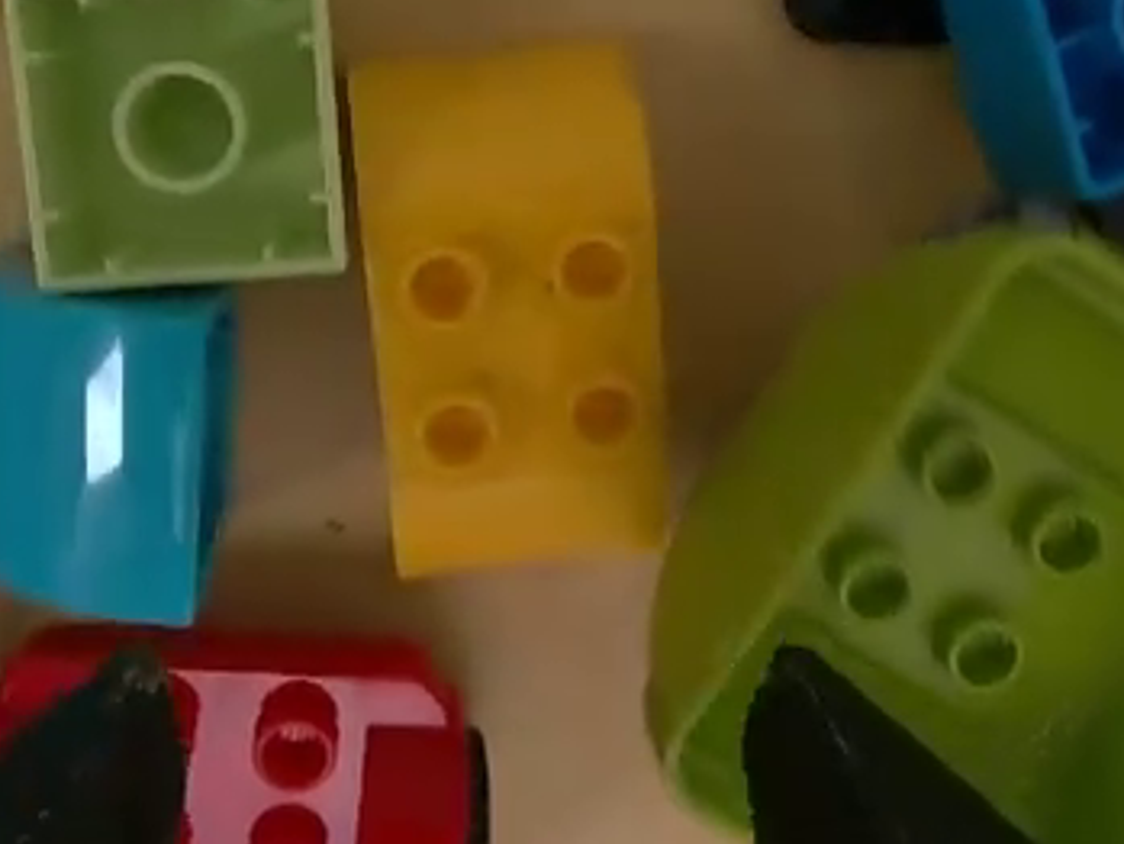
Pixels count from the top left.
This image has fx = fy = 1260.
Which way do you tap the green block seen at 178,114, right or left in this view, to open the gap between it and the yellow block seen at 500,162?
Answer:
left
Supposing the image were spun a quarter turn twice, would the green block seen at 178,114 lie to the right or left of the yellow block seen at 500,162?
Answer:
right
